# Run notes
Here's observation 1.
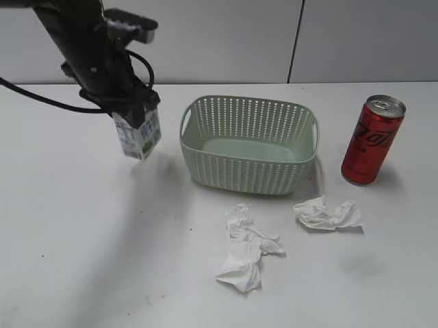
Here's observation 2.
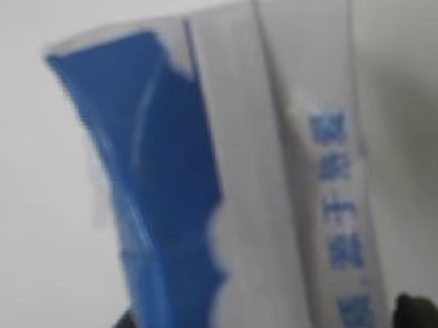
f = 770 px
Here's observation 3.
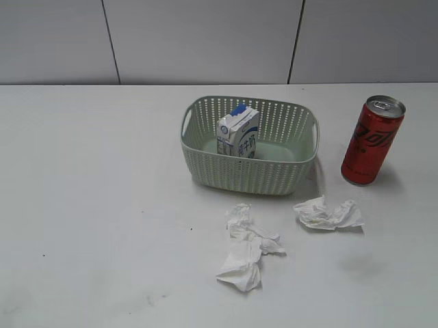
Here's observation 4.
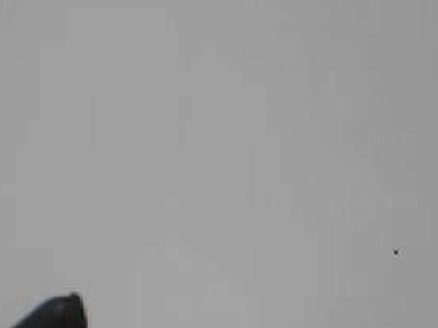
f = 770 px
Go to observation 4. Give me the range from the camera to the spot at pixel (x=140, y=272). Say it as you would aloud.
Thirty-seven centimetres.
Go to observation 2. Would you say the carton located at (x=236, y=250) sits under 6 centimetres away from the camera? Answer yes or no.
No.
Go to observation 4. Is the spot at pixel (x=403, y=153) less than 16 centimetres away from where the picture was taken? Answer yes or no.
No.
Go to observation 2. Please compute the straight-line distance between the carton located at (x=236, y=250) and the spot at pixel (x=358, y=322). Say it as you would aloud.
Two centimetres.
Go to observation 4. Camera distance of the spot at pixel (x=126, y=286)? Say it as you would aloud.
Thirty-seven centimetres.
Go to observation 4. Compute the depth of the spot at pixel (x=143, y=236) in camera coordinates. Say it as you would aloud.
Thirty-eight centimetres.
